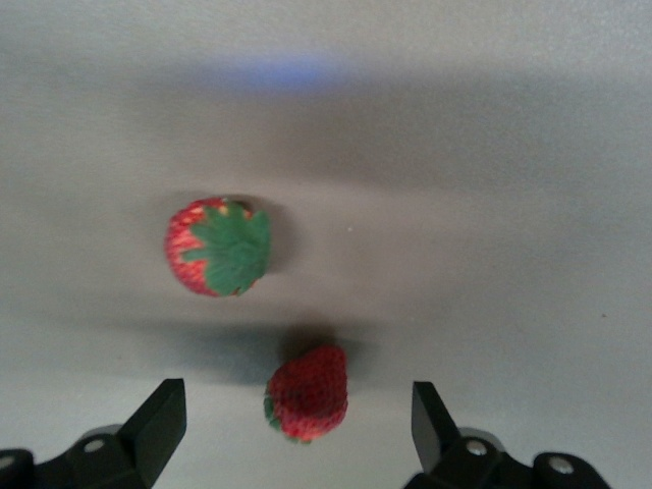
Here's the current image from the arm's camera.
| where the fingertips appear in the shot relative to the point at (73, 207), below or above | below |
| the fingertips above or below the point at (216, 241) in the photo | below |
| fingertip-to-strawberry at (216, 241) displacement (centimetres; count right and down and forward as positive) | (-2.1, -6.6, -4.4) |
